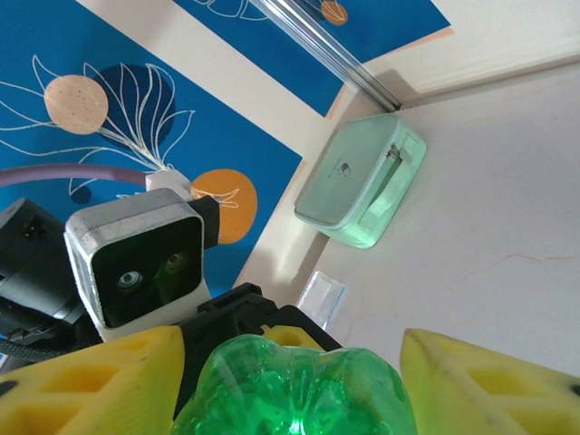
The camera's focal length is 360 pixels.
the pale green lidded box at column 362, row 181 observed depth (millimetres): 649
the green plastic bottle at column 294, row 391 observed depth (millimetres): 84
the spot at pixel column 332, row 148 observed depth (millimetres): 815
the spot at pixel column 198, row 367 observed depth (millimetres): 155
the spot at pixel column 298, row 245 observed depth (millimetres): 854
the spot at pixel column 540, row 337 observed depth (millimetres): 383
